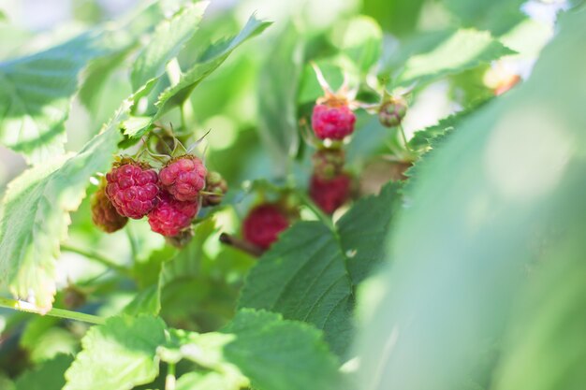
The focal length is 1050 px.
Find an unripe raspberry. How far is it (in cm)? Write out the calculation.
Pixel: (132, 188)
Opposite edges: (124, 159), (140, 217)
Size in pixels = sqrt((140 - 124)**2 + (217 - 159)**2) = 60 px
Physical size ~ 2.0 cm
Distance from the camera = focal length * physical size / size in pixels = 1050 * 2.0 / 60 = 35.0 cm
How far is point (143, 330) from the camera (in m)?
0.319
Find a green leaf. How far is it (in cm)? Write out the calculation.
Pixel: (281, 96)
Opposite edges: (275, 169), (290, 21)
Size in pixels = sqrt((290 - 275)**2 + (169 - 21)**2) = 149 px
Physical size ~ 6.5 cm
Distance from the camera = focal length * physical size / size in pixels = 1050 * 6.5 / 149 = 45.8 cm
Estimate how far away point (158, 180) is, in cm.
35.2
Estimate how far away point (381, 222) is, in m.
0.373
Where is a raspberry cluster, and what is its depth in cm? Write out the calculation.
Pixel: (156, 195)
Opposite edges: (92, 204), (227, 186)
Size in pixels = sqrt((227 - 92)**2 + (204 - 186)**2) = 136 px
Physical size ~ 4.5 cm
Distance from the camera = focal length * physical size / size in pixels = 1050 * 4.5 / 136 = 34.7 cm
